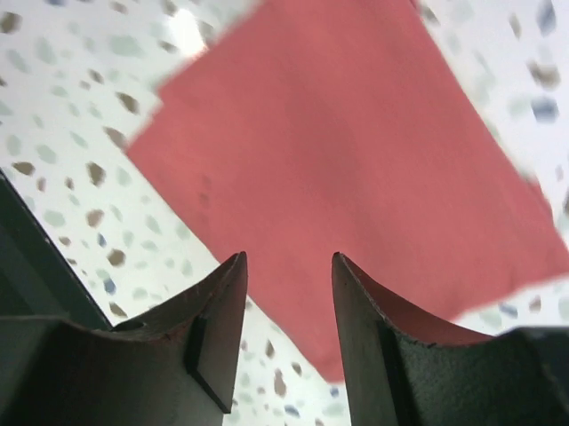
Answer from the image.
Operator: Going 6 centimetres along the direction the fingers point: short of the pink cloth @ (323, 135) still?
A: No
B: Yes
Robot: B
Operator: Does the extended centerline of the gripper come within 1 centimetre of the pink cloth?
A: No
B: Yes
Robot: A
